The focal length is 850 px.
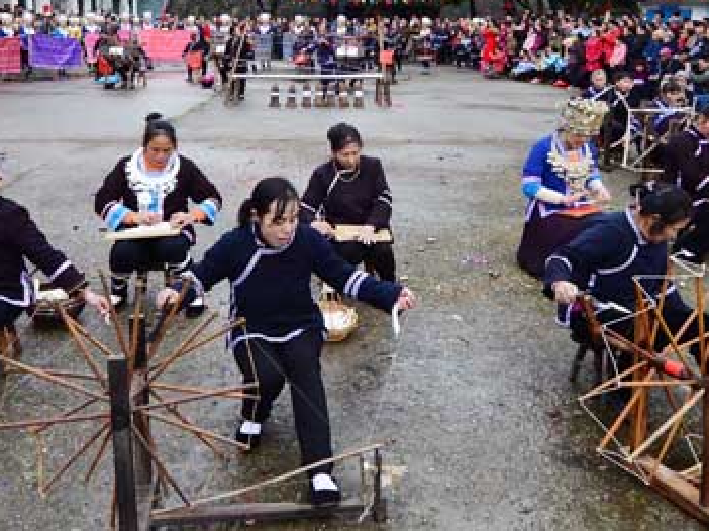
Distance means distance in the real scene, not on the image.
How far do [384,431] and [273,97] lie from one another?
45.8 feet

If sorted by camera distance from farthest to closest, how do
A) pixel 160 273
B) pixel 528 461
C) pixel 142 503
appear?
pixel 160 273, pixel 528 461, pixel 142 503

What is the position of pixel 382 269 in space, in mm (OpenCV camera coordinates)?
(196, -1, 6265)

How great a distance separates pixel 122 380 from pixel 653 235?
285cm

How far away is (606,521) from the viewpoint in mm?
3987

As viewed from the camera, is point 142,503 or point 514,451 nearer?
point 142,503

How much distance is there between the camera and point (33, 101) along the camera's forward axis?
17547 mm

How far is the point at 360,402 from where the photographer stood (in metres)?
4.98

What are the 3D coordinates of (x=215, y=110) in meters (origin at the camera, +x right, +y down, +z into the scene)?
(-2.86, -3.22, 16.92)

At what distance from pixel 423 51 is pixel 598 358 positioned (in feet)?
89.5

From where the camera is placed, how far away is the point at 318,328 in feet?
13.6

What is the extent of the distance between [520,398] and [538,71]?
67.6 feet

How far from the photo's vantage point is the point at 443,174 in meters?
10.9

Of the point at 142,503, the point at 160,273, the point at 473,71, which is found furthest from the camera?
the point at 473,71

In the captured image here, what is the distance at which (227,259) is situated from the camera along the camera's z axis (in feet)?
13.4

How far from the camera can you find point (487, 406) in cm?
498

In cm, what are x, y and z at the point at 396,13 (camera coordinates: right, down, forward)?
(199, -1203, 3895)

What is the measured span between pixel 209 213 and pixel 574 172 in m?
2.64

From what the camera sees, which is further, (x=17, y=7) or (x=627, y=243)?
(x=17, y=7)

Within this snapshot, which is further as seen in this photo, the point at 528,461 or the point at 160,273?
the point at 160,273

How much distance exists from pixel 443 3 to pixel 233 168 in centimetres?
2921

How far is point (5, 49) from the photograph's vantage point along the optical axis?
2137 cm

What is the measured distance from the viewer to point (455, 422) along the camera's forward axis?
4.79 meters
